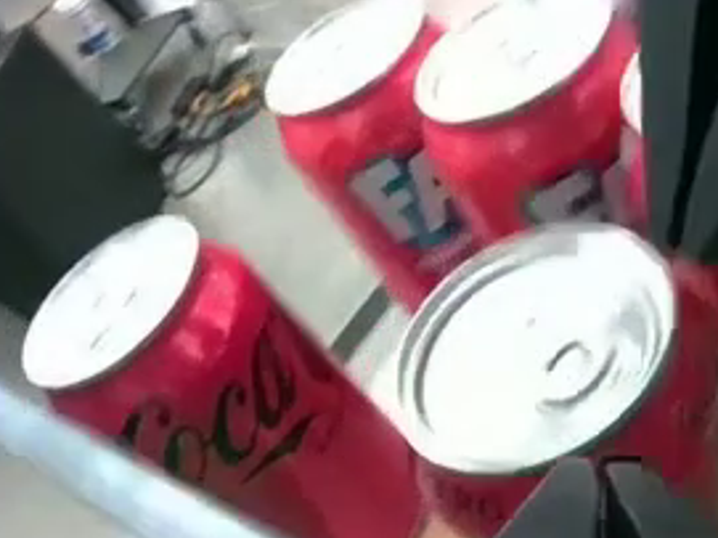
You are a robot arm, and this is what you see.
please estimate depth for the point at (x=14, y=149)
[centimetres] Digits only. 224.3
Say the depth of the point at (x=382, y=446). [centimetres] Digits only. 27.6
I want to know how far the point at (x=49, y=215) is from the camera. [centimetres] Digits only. 225.7
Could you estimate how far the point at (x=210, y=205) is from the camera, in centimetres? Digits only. 254.1
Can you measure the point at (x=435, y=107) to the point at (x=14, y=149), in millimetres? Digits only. 2190
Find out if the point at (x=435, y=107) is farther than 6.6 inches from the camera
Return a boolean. true
